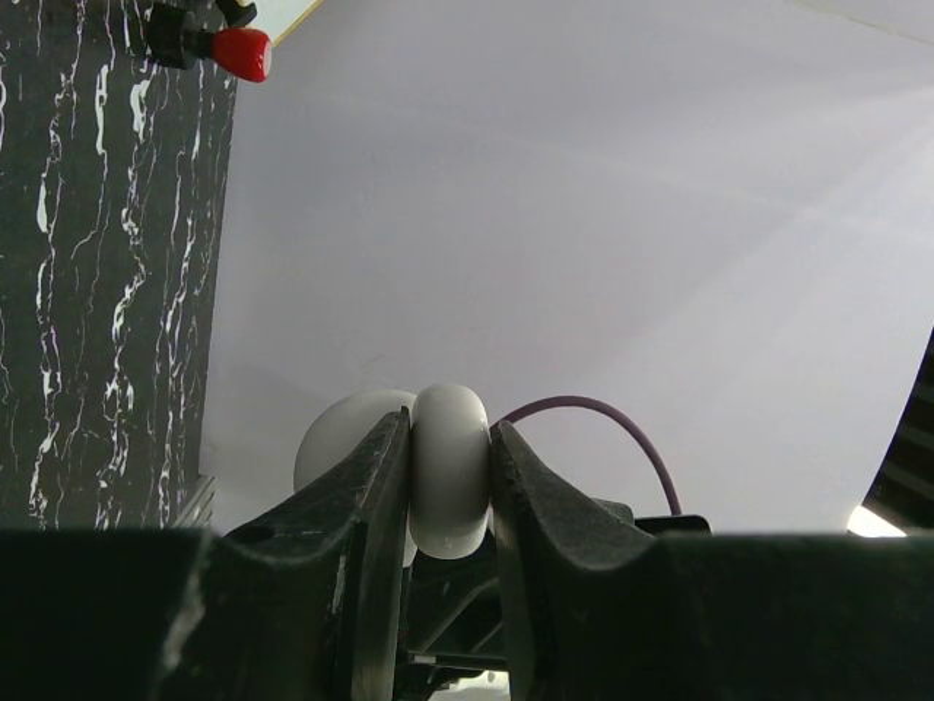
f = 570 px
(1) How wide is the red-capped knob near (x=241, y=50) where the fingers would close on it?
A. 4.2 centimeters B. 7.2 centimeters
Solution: A
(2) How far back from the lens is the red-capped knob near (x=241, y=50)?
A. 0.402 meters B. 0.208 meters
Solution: A
